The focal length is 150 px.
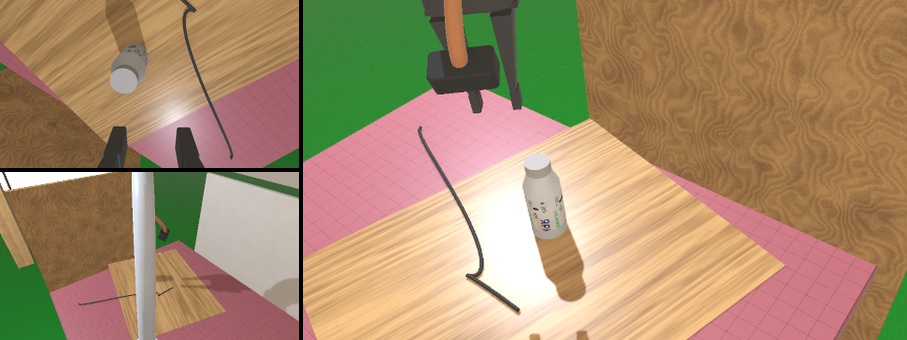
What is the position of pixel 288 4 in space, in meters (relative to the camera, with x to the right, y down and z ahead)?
(0.202, -0.117, 0.224)

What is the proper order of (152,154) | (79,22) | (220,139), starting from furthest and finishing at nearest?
1. (152,154)
2. (220,139)
3. (79,22)

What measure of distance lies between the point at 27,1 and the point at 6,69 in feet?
2.002

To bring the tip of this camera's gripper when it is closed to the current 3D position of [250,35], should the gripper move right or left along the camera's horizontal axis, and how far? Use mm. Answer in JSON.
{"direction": "right", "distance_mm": 158}

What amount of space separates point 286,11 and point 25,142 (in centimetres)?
75.2

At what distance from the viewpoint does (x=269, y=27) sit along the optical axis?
23.7 cm

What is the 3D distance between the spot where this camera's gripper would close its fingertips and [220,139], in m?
0.288

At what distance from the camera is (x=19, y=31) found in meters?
0.250

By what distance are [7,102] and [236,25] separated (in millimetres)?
754

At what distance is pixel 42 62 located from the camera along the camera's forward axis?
0.271 metres

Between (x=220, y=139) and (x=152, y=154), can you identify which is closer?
(x=220, y=139)

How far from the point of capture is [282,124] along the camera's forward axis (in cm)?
31.3

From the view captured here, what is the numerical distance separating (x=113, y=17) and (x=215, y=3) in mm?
153

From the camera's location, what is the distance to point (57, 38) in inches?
9.96

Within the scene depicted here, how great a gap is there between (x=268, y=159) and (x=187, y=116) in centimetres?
22.9

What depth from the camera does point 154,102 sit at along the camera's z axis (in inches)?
11.77

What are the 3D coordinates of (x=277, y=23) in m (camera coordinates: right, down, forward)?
(0.196, -0.093, 0.235)

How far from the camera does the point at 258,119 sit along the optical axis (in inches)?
12.20

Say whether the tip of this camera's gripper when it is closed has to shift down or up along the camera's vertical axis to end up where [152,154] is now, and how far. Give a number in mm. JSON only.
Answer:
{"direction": "down", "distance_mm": 128}

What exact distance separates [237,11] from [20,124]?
28.20 inches

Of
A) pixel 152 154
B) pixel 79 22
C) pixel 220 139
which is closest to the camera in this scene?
pixel 79 22

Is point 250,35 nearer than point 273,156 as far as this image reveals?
Yes

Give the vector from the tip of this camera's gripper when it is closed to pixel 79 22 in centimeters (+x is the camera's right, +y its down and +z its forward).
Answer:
(-11.0, -13.4, 13.6)

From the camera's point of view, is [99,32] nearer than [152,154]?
Yes

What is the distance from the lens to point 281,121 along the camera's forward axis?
1.018 ft

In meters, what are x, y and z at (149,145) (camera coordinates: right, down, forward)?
(0.001, 0.140, 0.347)

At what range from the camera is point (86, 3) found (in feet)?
0.757
